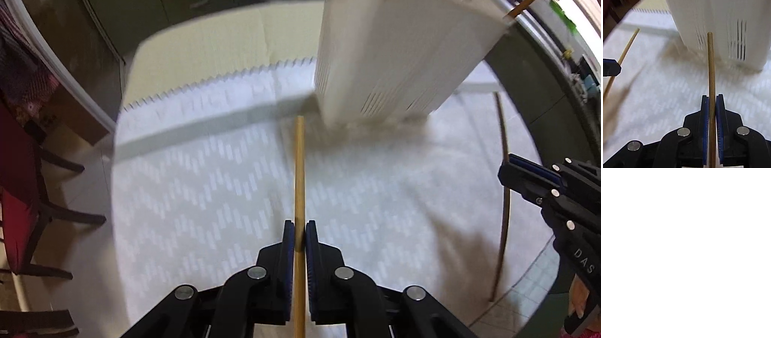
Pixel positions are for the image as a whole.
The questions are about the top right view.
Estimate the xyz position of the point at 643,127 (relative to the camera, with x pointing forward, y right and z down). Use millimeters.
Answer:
(229, -66, 67)

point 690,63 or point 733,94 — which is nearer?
point 733,94

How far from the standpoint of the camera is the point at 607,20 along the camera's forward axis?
114.0 centimetres

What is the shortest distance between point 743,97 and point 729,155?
15.1 centimetres

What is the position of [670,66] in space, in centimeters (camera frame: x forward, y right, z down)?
(26.6, -2.8, -2.8)

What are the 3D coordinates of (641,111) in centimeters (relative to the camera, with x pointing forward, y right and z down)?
(24.2, -7.2, 4.4)

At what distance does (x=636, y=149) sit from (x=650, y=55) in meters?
0.238

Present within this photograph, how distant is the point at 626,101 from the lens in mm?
258

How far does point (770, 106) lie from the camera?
19.1 cm

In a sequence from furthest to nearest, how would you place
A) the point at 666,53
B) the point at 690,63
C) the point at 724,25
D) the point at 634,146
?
the point at 666,53
the point at 690,63
the point at 724,25
the point at 634,146

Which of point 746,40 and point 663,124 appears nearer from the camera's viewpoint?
point 746,40

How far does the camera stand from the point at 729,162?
0.227ft

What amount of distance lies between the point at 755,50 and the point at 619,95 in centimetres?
23.3

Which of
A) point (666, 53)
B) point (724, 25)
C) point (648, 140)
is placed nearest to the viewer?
point (724, 25)

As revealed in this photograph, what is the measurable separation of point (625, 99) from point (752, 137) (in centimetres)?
23.4

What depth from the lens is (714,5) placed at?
14.5cm

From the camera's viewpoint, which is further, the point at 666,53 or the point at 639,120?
the point at 666,53

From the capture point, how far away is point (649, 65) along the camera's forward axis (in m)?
0.280

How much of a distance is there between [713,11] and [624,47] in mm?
238

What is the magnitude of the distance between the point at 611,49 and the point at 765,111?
339mm

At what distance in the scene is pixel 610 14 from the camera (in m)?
1.196

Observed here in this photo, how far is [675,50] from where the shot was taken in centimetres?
28.0

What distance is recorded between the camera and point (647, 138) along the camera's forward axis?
0.720 ft
